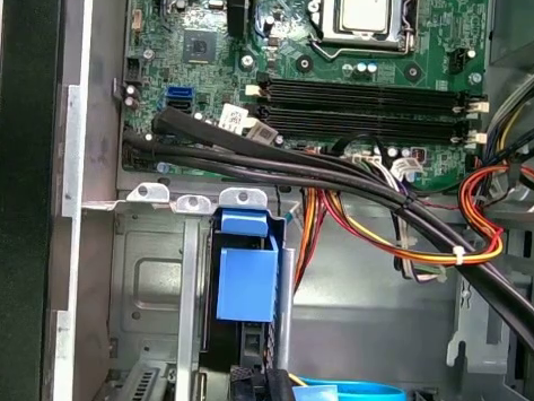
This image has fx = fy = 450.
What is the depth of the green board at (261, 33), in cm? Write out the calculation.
Real size ≈ 24.6 cm
Edge pixels: (129, 33), (486, 33)
Apparent size = 486 − 129 = 357 px
Distance = focal length × real size ÷ apparent size = 450 × 24.6 ÷ 357 = 31.0 cm
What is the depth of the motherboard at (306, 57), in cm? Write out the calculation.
Real size ≈ 24.6 cm
Edge pixels: (126, 52), (484, 62)
Apparent size = √((484 − 126)² + (62 − 52)²) = 358 px
Distance = focal length × real size ÷ apparent size = 450 × 24.6 ÷ 358 = 30.9 cm
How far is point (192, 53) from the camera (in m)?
0.300
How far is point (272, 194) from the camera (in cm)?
28.6
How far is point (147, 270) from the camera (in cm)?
31.6
